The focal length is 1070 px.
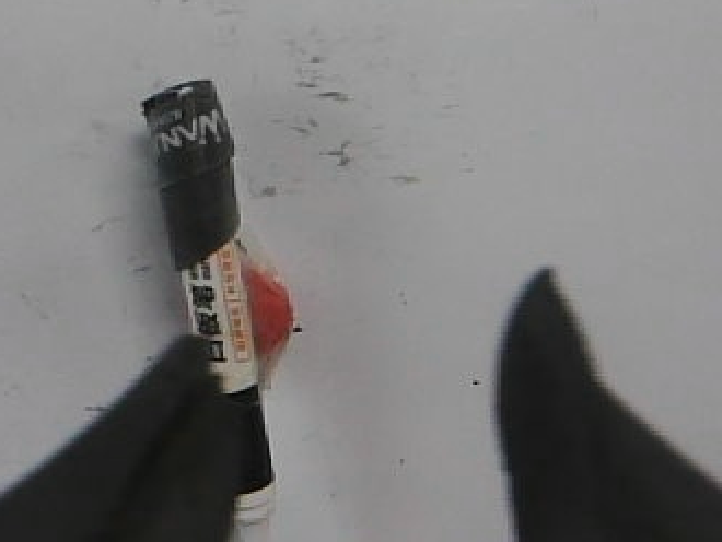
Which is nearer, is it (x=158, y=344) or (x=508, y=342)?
(x=508, y=342)

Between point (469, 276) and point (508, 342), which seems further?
point (469, 276)

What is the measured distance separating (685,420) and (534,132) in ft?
0.31

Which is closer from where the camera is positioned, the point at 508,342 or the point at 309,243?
the point at 508,342

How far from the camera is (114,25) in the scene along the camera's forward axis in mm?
288

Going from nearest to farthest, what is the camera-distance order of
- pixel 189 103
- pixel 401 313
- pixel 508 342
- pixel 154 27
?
1. pixel 508 342
2. pixel 189 103
3. pixel 154 27
4. pixel 401 313

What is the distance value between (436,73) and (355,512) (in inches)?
5.22

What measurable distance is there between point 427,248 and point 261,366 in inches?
2.22

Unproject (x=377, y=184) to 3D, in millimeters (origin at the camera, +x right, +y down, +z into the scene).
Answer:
(5, -24, 298)

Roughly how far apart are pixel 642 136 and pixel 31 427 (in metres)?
0.19

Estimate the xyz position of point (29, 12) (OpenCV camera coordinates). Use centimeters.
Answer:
(-9.0, -7.0, 28.8)

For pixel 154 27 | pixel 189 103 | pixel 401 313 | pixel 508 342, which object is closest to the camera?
pixel 508 342

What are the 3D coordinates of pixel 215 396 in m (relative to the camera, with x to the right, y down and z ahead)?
(-0.015, 0.013, 0.117)

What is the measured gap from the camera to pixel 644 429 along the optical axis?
10.3 cm

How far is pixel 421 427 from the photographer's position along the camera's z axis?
318 mm

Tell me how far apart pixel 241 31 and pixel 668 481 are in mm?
219

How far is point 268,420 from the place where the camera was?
318mm

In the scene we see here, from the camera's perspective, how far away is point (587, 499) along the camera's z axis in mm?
98

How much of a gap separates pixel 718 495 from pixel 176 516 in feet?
0.16

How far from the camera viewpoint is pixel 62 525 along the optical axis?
86 mm

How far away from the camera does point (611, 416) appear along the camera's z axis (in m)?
0.10

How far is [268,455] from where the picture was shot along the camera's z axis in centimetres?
31.1

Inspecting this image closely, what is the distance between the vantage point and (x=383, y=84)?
11.41 inches
